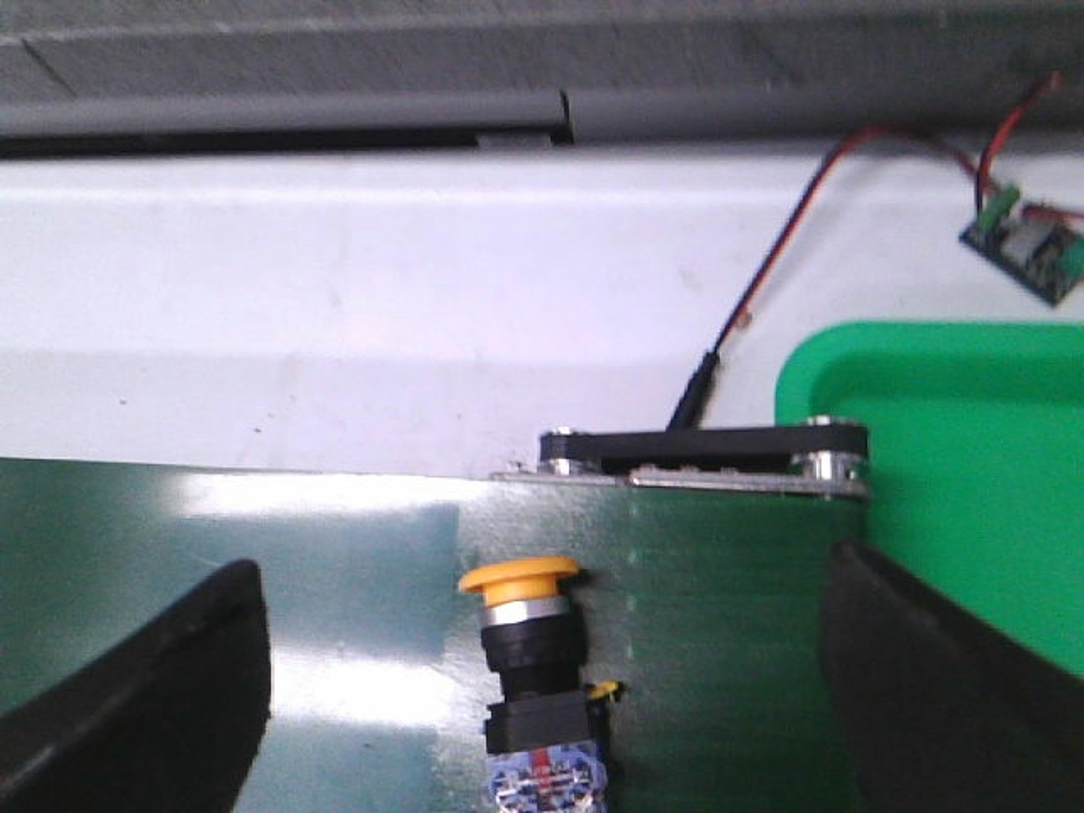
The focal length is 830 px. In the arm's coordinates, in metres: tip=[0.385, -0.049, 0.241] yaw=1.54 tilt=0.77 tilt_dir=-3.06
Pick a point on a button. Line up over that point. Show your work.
Button: pixel (529, 669)
Going straight down, the gripper lands at: (614, 688)
Gap right in the image ≈ -0.025 m
Gap up in the image ≈ 0.005 m
Image right, in the arm's axes = (cos(yaw), sin(yaw)) = (cos(1.54), sin(1.54)) = (0.031, 1.000)
Image up, in the arm's axes = (-sin(yaw), cos(yaw)) = (-1.000, 0.031)
Move = gap right · image right + gap up · image up = -0.025 · (0.031, 1.000) + 0.005 · (-1.000, 0.031) = (-0.006, -0.025) m
Goal = tip + move = (0.385, -0.049) + (-0.006, -0.025) = (0.379, -0.074) m
Length of the move = √((-0.006)² + (-0.025)²) = 0.026 m
Lined up before the move (within 0.02 m)? 0.026 ≥ 0.02, so no
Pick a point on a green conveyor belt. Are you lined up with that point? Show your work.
Green conveyor belt: pixel (341, 680)
Going straight down, the gripper lands at: (614, 688)
Gap right in the image ≈ -0.089 m
Gap up in the image ≈ 0.004 m
Image right, in the arm's axes = (cos(yaw), sin(yaw)) = (cos(1.54), sin(1.54)) = (0.031, 1.000)
Image up, in the arm's axes = (-sin(yaw), cos(yaw)) = (-1.000, 0.031)
Move = gap right · image right + gap up · image up = -0.089 · (0.031, 1.000) + 0.004 · (-1.000, 0.031) = (-0.007, -0.089) m
Goal = tip + move = (0.385, -0.049) + (-0.007, -0.089) = (0.378, -0.138) m
Length of the move = √((-0.007)² + (-0.089)²) = 0.089 m
Lined up (within 0.02 m)? 0.089 ≥ 0.02, so no
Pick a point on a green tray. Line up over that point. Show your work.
Green tray: pixel (966, 459)
Going straight down, the gripper lands at: (614, 688)
Gap right in the image ≈ 0.142 m
Gap up in the image ≈ 0.087 m
Image right, in the arm's axes = (cos(yaw), sin(yaw)) = (cos(1.54), sin(1.54)) = (0.031, 1.000)
Image up, in the arm's axes = (-sin(yaw), cos(yaw)) = (-1.000, 0.031)
Move = gap right · image right + gap up · image up = 0.142 · (0.031, 1.000) + 0.087 · (-1.000, 0.031) = (-0.083, 0.145) m
Goal = tip + move = (0.385, -0.049) + (-0.083, 0.145) = (0.302, 0.096) m
Length of the move = √((-0.083)² + 0.145²) = 0.167 m
Lined up before the move (within 0.02 m)? 0.167 ≥ 0.02, so no
